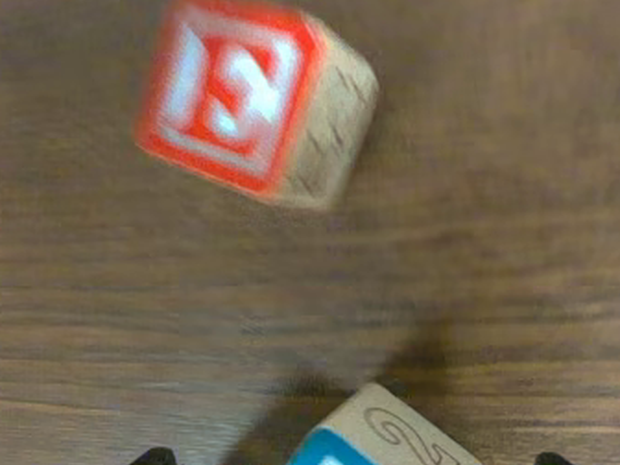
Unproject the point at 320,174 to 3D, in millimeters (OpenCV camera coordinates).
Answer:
(2, -11, 119)

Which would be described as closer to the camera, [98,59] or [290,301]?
[290,301]

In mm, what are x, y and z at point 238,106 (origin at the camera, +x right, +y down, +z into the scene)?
(-12, -22, 107)

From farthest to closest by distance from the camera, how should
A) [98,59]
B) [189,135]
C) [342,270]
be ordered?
[98,59]
[342,270]
[189,135]

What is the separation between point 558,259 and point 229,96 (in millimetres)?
70

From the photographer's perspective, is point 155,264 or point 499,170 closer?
point 499,170

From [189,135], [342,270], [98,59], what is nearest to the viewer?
[189,135]

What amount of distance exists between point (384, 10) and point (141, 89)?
64mm

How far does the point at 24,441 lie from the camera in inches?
6.66

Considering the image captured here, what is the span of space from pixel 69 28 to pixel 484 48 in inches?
4.21

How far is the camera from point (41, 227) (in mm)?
166

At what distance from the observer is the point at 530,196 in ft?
0.385

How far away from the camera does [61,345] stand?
163 mm

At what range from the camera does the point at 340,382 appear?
133 mm

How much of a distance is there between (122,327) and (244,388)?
0.122ft

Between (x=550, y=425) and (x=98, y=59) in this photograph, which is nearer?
(x=550, y=425)

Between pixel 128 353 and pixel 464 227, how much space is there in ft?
0.297

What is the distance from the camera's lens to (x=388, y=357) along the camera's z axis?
12.8 centimetres

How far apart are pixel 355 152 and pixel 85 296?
0.082 meters

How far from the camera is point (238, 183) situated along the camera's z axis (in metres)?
0.107

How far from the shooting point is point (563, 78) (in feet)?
0.378

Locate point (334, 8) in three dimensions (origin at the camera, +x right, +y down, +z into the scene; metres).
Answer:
(0.006, -0.049, 0.134)

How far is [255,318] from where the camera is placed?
0.141 metres
